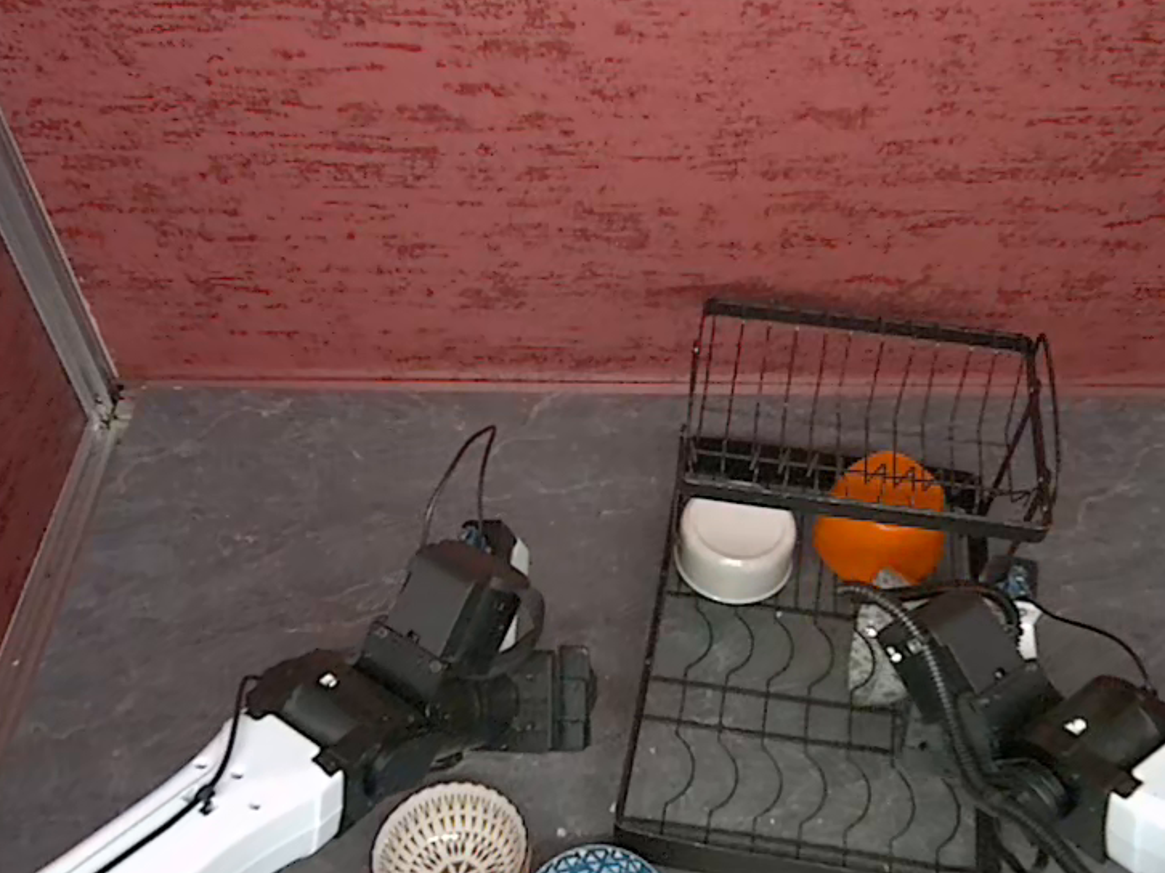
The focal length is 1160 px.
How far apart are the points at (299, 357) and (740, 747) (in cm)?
63.3
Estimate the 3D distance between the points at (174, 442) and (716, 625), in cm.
59.5
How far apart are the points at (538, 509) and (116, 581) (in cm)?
39.8
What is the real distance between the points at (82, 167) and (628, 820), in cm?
76.3
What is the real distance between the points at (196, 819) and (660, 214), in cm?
75.6
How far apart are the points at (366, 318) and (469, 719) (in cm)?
64.0
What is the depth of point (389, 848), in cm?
85.9
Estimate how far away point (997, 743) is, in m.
0.619
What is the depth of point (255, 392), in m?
1.239
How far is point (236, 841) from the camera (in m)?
0.510
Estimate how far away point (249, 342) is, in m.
1.228
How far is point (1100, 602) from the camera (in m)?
1.078
